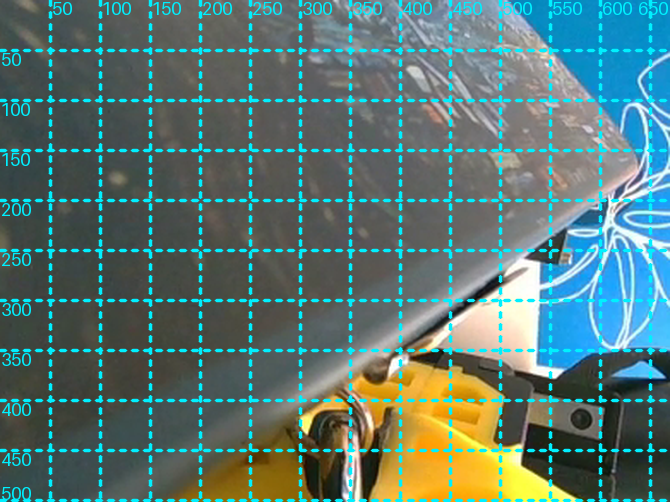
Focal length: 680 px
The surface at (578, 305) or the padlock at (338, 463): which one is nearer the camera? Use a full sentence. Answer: In the depth comparison of the surface at (578, 305) and the padlock at (338, 463), the closer one is the padlock at (338, 463).
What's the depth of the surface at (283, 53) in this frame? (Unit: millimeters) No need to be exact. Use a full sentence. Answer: The estimated depth of the surface at (283, 53) from the camera is 73mm.
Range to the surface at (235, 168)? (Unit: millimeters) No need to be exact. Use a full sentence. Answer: The surface at (235, 168) is at a depth of 60mm.
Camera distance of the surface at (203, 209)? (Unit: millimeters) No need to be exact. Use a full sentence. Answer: The camera sees the surface at (203, 209) at a depth of 55mm.
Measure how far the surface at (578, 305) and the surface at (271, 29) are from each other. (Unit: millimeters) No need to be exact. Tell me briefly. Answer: Straight-line distance, the surface at (578, 305) to the surface at (271, 29): 708mm.
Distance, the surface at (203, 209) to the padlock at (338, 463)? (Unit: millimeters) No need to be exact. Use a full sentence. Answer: From the surface at (203, 209) to the padlock at (338, 463) it is 37mm.
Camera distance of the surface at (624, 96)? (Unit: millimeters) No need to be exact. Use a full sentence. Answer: Looking through the camera, the surface at (624, 96) is about 706mm away.
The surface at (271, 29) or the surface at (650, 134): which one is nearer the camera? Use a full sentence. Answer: Depth-wise, of the surface at (271, 29) and the surface at (650, 134), the nearer is the surface at (271, 29).
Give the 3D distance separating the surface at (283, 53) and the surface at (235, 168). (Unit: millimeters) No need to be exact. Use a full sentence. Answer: The actual distance between the surface at (283, 53) and the surface at (235, 168) is close to 20mm.
